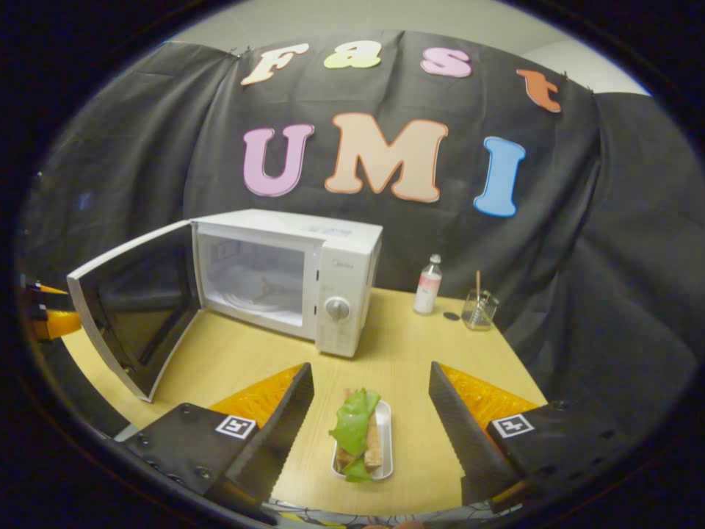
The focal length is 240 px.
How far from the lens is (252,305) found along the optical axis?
1.709ft

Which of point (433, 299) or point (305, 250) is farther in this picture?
point (433, 299)

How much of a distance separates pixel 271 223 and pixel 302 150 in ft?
1.238

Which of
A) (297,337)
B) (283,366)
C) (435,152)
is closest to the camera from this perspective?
(283,366)

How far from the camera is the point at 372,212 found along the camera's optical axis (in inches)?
28.76

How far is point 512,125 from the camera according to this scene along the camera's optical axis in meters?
0.527

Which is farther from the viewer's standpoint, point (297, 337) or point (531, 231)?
point (531, 231)

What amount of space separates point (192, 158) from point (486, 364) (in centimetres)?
127.8

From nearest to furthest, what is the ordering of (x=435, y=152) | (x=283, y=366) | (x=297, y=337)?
(x=283, y=366)
(x=297, y=337)
(x=435, y=152)

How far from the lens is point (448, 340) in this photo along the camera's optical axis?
55.1cm

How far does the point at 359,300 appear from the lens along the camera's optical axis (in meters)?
0.409

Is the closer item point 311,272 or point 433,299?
point 311,272

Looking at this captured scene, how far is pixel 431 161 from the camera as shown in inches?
25.23

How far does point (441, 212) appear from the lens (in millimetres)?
691

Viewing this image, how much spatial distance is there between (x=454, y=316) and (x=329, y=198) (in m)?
0.590

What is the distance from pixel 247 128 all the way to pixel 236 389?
0.883 m

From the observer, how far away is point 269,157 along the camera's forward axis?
27.43 inches

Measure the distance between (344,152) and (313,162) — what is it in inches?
4.20

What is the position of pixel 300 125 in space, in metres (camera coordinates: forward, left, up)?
(0.648, 0.186, 0.527)

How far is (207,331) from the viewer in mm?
464

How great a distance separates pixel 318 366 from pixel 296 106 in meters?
0.888

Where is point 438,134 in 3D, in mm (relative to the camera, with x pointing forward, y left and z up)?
(605, -262, 471)

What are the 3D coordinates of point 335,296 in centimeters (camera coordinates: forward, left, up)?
(41.3, 3.1, -6.4)
